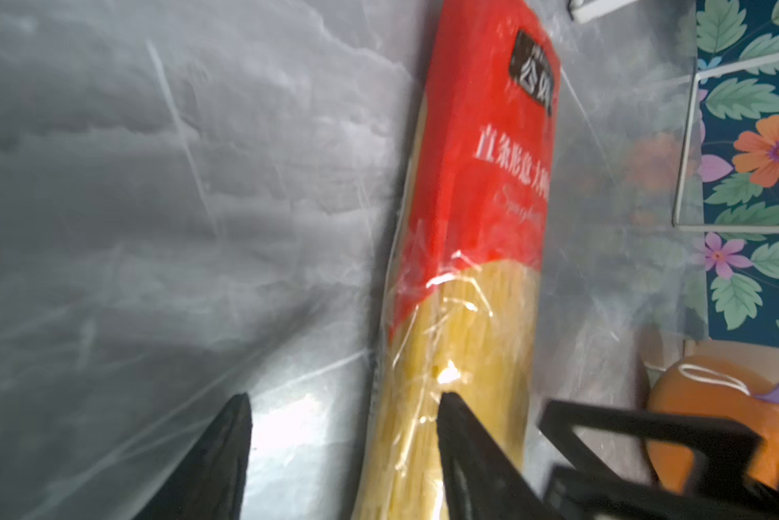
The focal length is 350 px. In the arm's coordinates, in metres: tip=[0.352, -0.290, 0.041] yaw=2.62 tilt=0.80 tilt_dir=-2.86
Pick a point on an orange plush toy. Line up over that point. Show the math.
Orange plush toy: pixel (709, 400)
Where the gripper would land: (299, 384)
Offset right in the image ~ 0.322 m
Offset up in the image ~ -0.068 m
Image right, in the arm's axes = (cos(yaw), sin(yaw)) = (cos(2.62), sin(2.62)) = (-0.867, 0.498)
Image up, in the arm's axes = (-sin(yaw), cos(yaw)) = (-0.498, -0.867)
Move = offset right * image right + offset up * image up = 0.322 * (-0.867, 0.498) + (-0.068) * (-0.498, -0.867) = (-0.245, 0.219) m
New position = tip + move = (0.352, -0.290) + (-0.245, 0.219) = (0.107, -0.071) m
Length of the move = sqrt((-0.245)**2 + 0.219**2) = 0.329 m
Lined up before moving (within 0.02 m)? 0.329 >= 0.02, so no
